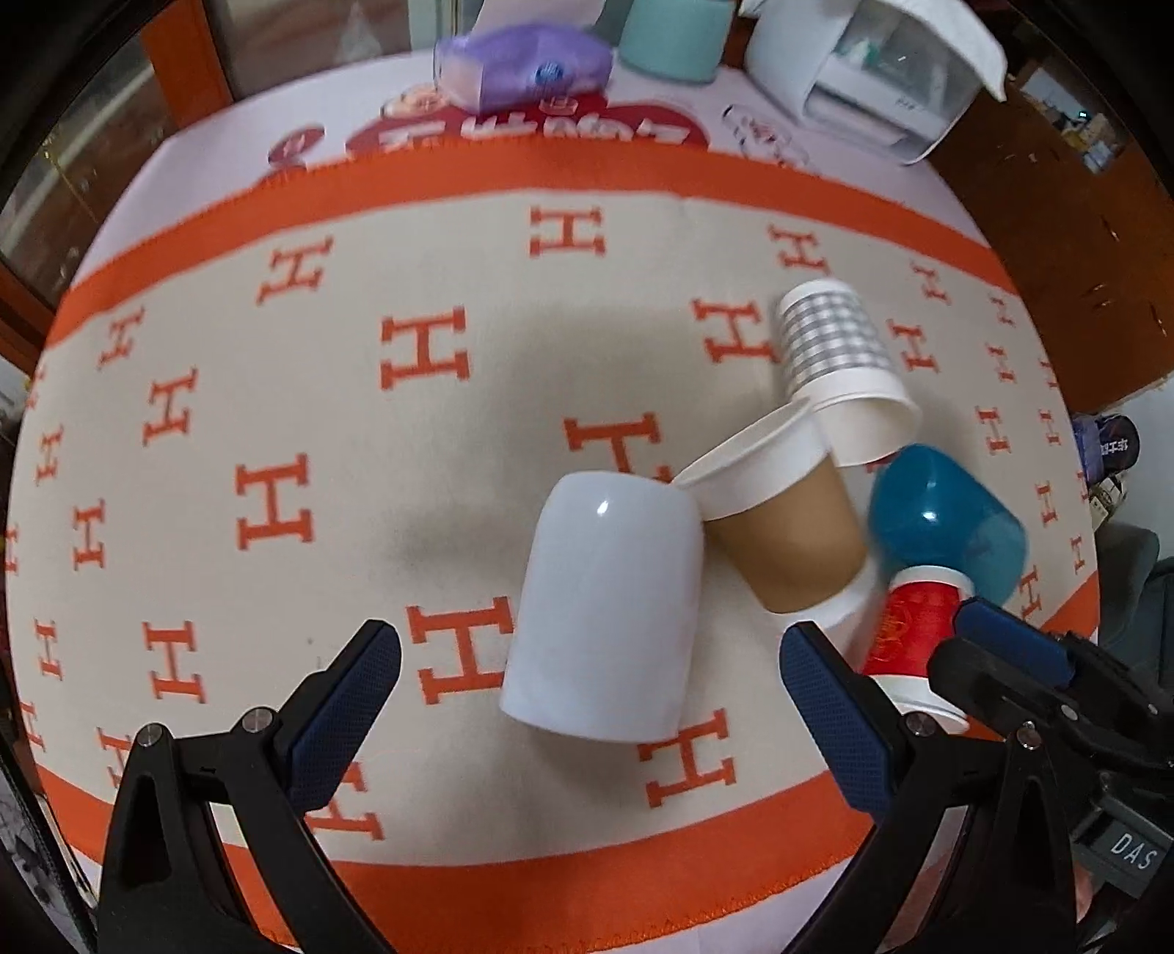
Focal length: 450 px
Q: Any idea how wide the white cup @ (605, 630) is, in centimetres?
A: about 6.5 cm
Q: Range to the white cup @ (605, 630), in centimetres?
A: about 14.2 cm
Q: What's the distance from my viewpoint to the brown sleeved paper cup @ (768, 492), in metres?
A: about 0.151 m
